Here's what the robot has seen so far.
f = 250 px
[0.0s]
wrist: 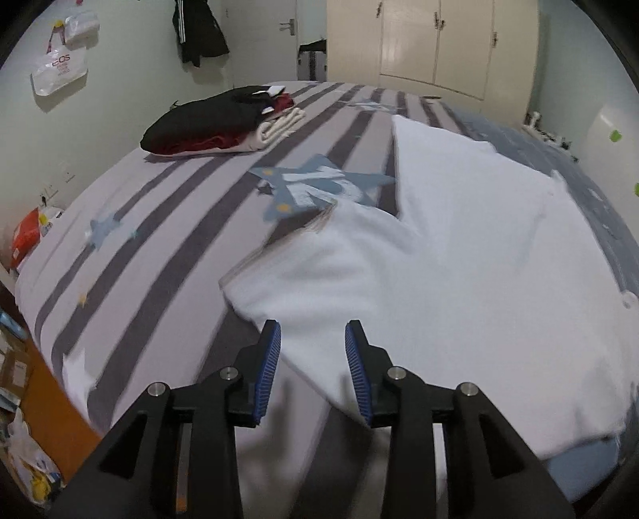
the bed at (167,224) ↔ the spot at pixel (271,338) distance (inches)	10.2
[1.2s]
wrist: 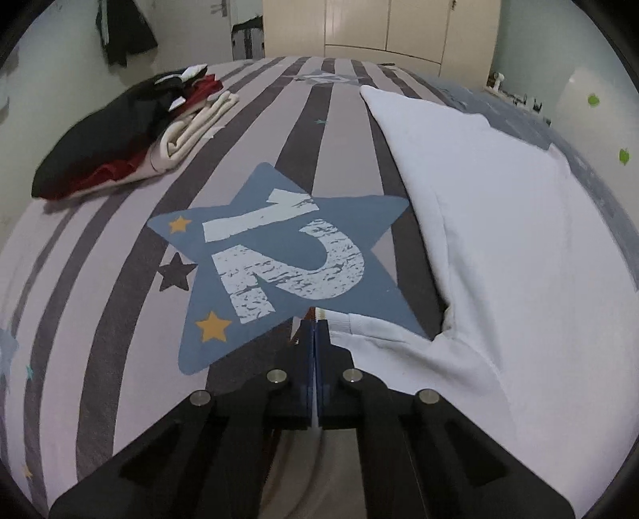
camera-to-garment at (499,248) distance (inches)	6.3
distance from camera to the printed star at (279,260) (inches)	6.1
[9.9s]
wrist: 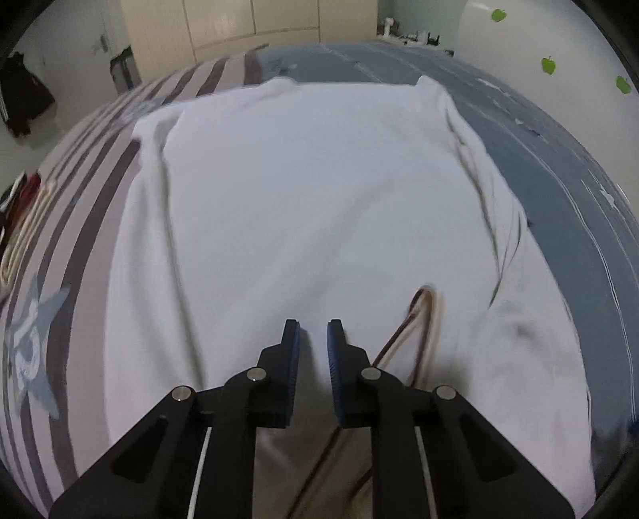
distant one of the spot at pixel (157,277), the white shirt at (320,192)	white shirt at (320,192)
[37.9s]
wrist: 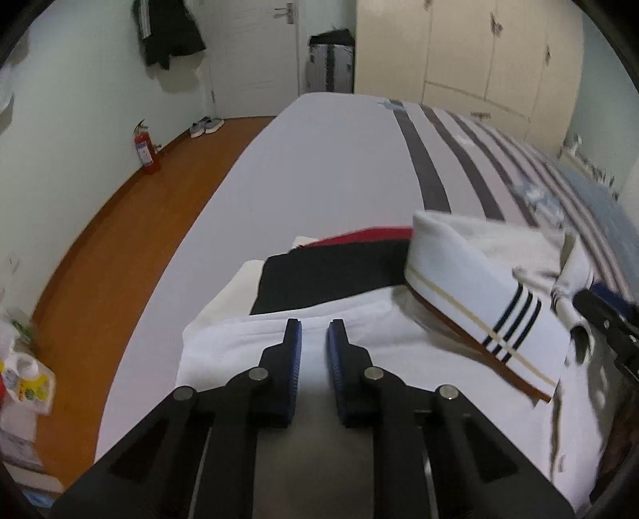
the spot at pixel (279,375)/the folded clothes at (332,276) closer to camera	spot at pixel (279,375)
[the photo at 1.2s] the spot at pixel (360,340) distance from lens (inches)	4.7
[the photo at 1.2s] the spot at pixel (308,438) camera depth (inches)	3.6
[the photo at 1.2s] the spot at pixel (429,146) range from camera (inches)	10.0
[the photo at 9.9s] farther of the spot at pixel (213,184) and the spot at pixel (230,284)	spot at pixel (213,184)
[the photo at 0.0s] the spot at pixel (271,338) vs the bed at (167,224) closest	spot at pixel (271,338)
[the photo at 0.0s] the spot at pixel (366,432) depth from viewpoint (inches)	5.3
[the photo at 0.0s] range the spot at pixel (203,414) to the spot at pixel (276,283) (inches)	5.8
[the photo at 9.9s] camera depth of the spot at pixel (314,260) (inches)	5.7
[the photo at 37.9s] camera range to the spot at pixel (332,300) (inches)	6.0
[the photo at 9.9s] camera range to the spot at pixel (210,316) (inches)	5.3
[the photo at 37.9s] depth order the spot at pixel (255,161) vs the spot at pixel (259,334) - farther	spot at pixel (255,161)
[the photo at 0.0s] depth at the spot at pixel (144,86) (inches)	54.1
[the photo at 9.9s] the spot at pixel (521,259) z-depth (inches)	6.1
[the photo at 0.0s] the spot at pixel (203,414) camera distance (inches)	2.2
